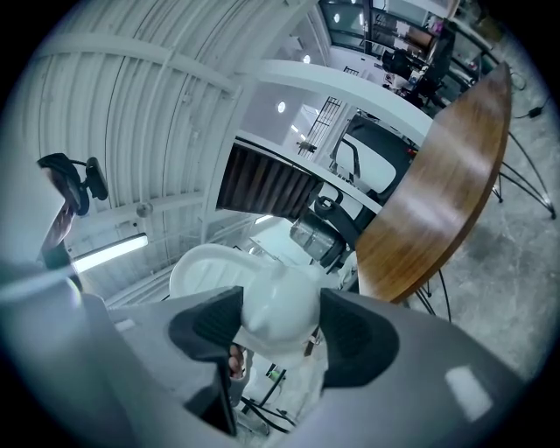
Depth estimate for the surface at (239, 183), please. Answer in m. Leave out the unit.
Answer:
2.41
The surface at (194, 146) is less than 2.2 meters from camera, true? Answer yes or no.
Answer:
yes
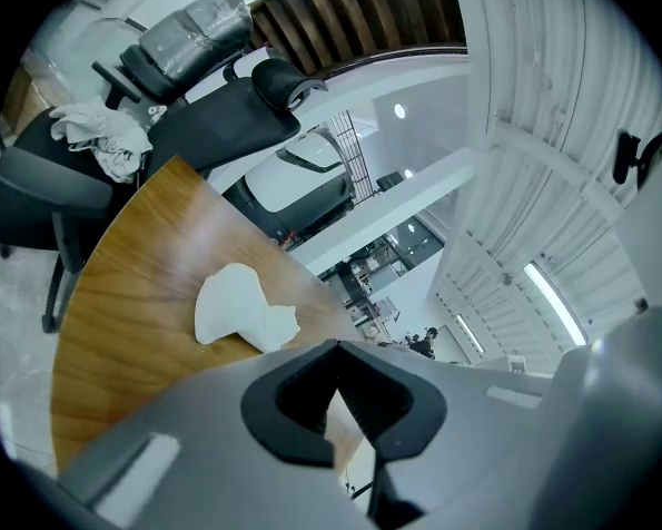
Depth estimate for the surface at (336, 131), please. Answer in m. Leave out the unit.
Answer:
5.56
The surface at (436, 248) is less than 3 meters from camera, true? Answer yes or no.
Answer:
no
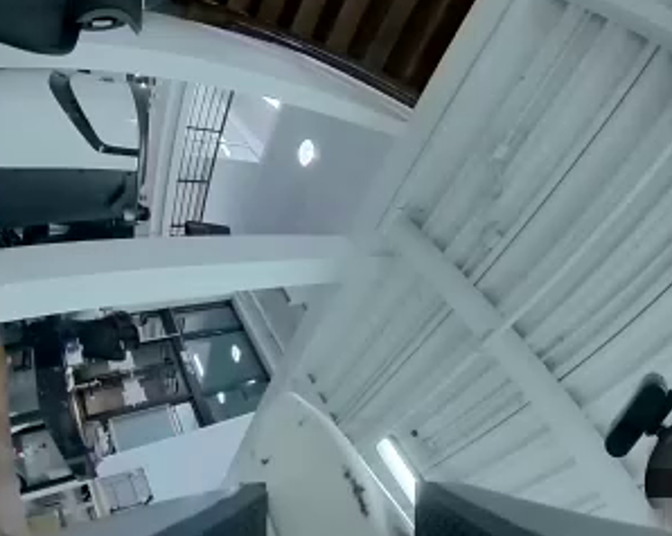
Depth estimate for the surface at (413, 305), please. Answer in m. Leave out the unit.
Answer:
2.29
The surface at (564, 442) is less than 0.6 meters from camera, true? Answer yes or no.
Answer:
no
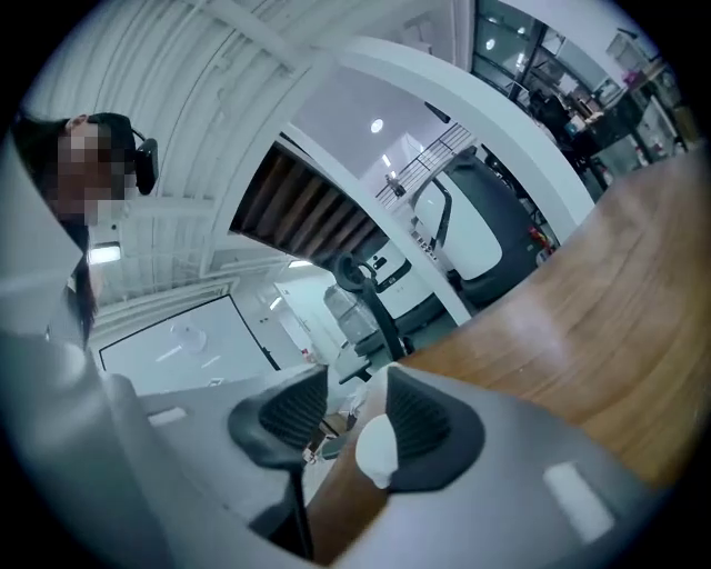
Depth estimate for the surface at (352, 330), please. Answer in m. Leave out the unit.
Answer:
2.29
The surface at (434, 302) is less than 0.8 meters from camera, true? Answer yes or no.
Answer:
no
